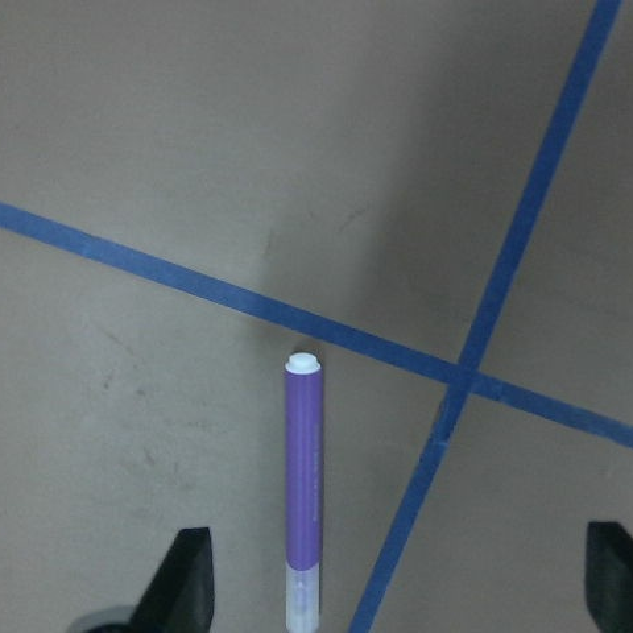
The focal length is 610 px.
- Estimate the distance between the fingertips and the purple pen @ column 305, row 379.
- Roughly 10.8cm.
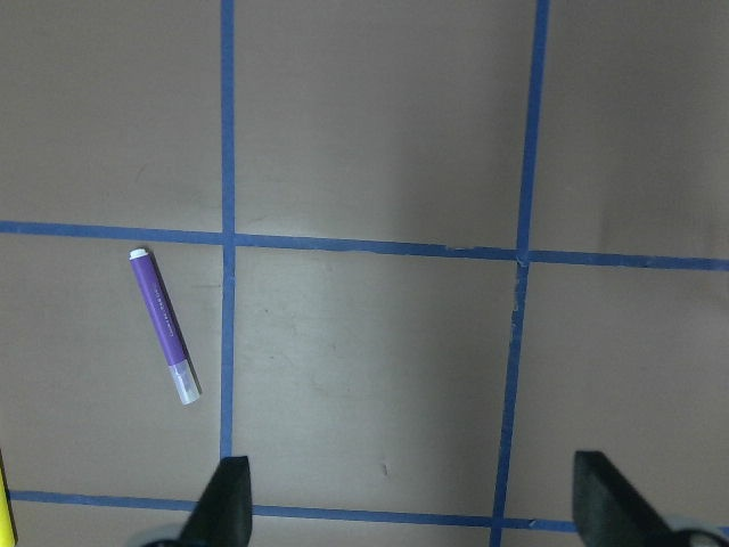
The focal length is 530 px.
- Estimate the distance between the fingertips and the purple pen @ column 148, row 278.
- Roughly 33.0cm.
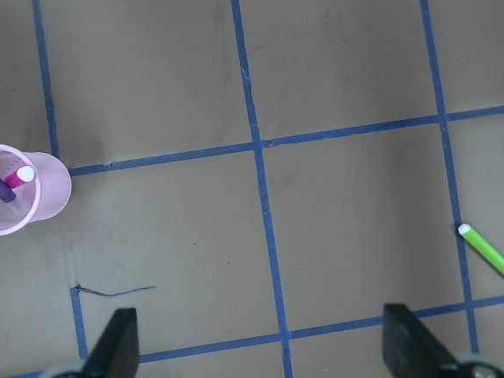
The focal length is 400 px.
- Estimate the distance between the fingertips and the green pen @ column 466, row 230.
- Roughly 44.2cm.
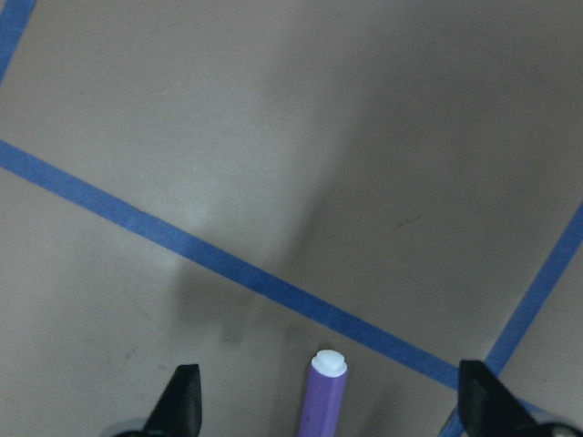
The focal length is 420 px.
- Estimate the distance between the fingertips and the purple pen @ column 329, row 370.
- Roughly 1.7cm.
